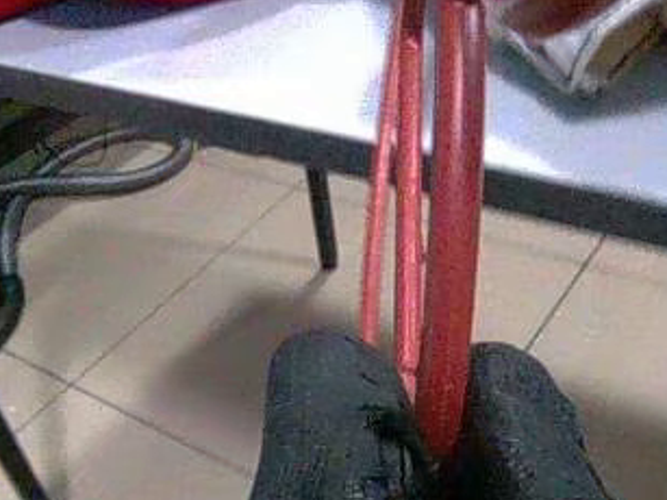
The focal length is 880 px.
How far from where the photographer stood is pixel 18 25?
16.08 inches

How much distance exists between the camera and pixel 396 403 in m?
0.076

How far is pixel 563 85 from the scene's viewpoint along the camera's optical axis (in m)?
0.268

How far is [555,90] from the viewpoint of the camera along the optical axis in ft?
0.904

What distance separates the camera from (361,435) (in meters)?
0.070

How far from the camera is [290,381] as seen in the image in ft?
0.261

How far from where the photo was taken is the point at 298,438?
71 millimetres

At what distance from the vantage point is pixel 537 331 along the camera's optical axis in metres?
1.185

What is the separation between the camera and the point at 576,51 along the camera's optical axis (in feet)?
0.818

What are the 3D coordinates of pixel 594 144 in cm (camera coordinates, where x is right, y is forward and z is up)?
(7.4, 25.3, 3.0)
